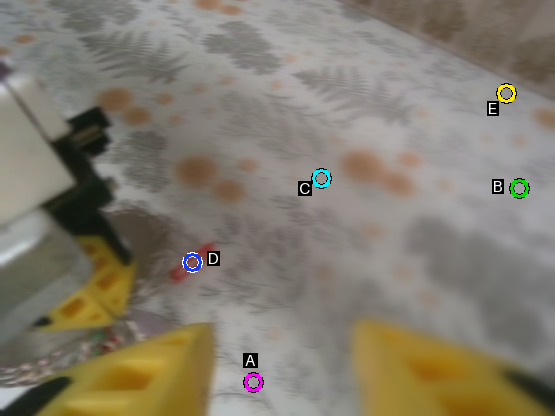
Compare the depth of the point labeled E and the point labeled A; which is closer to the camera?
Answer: the point labeled A
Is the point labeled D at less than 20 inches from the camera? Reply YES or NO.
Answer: YES
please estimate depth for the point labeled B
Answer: 14.1 inches
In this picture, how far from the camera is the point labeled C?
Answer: 13.7 inches
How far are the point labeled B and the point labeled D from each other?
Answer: 13.6 inches
